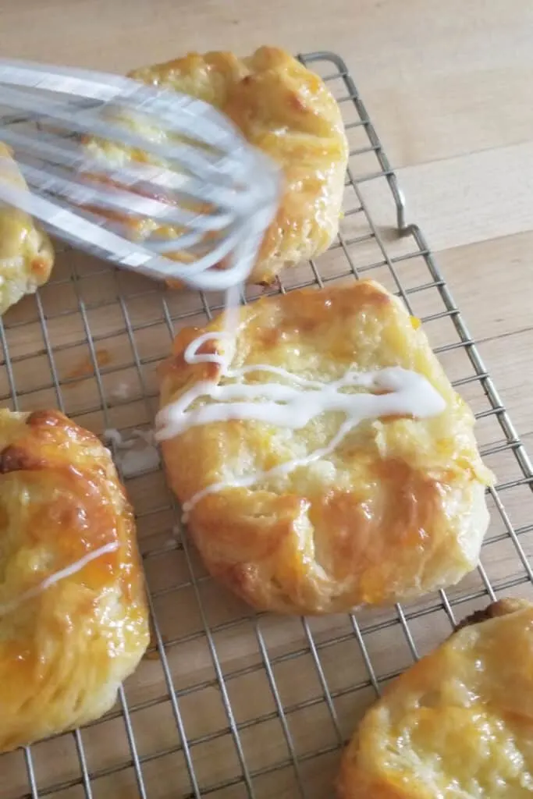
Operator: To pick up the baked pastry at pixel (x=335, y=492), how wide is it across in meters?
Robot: 0.105
